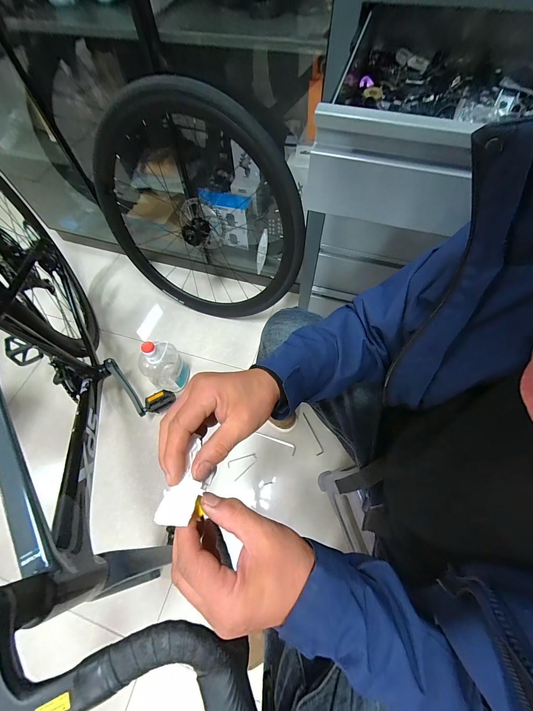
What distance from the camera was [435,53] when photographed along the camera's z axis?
0.483 metres

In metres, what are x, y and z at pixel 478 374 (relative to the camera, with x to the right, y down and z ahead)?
(0.176, 0.016, 0.233)

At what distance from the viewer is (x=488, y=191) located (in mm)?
192

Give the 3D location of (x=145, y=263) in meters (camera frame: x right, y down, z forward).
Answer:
(-0.446, -0.338, 1.030)

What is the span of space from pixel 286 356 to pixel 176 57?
769mm

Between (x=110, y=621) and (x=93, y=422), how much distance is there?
50.3 centimetres

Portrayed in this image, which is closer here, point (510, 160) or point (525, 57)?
point (510, 160)

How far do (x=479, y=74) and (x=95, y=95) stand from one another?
2613 mm

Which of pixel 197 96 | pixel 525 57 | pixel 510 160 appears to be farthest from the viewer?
pixel 197 96

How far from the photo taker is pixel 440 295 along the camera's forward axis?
26.9 cm

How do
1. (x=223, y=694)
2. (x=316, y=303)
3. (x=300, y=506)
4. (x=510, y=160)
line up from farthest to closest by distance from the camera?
(x=316, y=303) > (x=300, y=506) > (x=223, y=694) > (x=510, y=160)

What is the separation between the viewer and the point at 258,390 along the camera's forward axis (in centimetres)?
30.0

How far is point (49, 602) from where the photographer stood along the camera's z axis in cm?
34.4

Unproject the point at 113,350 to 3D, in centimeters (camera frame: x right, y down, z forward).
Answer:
(-56.7, -1.8, 103.9)

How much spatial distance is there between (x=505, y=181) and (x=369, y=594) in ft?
1.085

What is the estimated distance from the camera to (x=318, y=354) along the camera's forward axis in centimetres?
36.0

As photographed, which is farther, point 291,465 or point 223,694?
point 291,465

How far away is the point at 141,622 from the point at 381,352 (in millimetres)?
892

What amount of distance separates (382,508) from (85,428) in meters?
0.631

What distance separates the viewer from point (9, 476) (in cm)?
40.3

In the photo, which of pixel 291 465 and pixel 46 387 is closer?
pixel 291 465

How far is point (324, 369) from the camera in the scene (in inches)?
14.36

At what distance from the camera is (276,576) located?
228 mm
